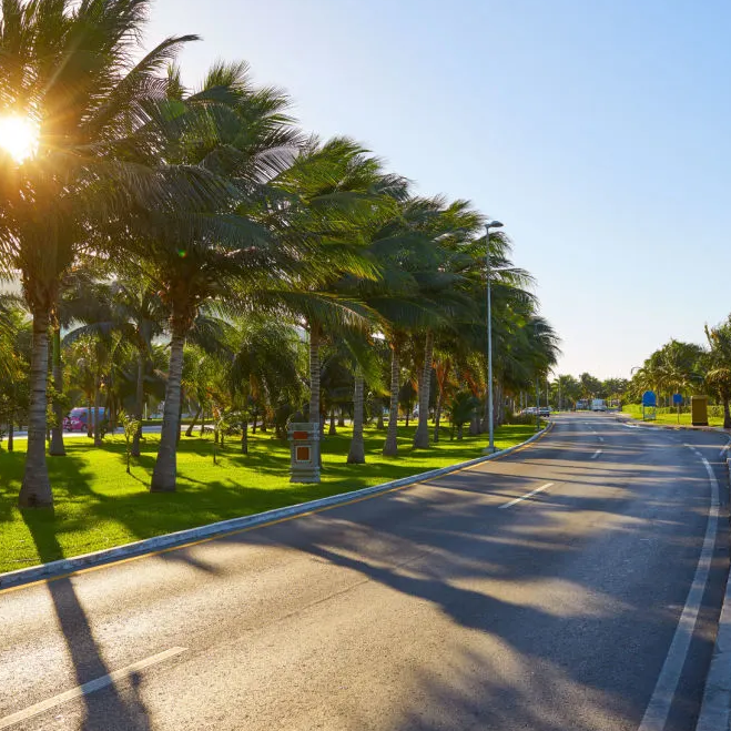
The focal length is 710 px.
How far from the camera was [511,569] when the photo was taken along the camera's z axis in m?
8.51

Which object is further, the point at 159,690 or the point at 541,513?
the point at 541,513

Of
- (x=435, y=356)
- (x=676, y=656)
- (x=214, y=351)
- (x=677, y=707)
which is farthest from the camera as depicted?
(x=435, y=356)

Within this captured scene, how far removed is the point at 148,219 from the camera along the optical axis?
14.4m

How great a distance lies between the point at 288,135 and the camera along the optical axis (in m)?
17.4

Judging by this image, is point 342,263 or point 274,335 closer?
point 342,263

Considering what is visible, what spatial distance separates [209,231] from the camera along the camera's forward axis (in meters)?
14.4

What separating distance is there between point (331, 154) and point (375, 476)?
8752 mm

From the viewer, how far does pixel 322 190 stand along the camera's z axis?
71.6 ft

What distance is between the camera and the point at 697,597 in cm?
734

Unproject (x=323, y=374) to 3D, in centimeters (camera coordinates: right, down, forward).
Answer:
(-235, 49, 3953)

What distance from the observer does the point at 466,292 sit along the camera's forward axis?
113 ft

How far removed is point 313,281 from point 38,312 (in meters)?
7.16

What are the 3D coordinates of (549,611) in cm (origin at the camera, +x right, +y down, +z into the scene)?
(178, 238, 682)

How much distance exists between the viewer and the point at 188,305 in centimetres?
1726

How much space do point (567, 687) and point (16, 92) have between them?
1322cm

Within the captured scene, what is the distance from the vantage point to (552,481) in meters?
17.8

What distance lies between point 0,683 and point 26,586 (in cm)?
305

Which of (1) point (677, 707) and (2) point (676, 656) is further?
(2) point (676, 656)

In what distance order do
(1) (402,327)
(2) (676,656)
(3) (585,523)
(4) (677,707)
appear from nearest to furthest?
(4) (677,707) < (2) (676,656) < (3) (585,523) < (1) (402,327)

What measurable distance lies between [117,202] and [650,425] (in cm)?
5171

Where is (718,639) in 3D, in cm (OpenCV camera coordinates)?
(295, 229, 588)

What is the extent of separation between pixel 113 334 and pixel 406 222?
15.4 meters
